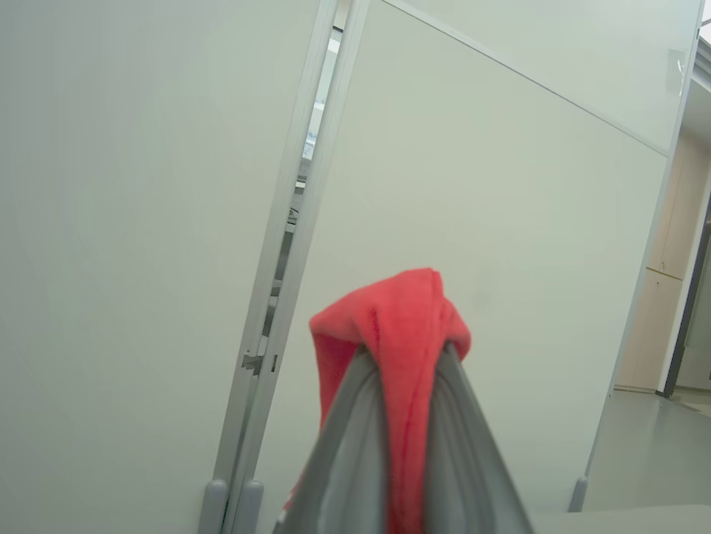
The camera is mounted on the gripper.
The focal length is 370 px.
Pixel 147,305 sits 66.8 cm from the camera.
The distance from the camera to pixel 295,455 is 75.9 cm.
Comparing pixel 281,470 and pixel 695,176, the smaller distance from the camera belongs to pixel 281,470.
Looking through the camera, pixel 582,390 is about 94.2 cm away.
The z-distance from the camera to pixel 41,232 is 61.6 cm.
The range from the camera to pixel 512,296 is 85.3 cm.
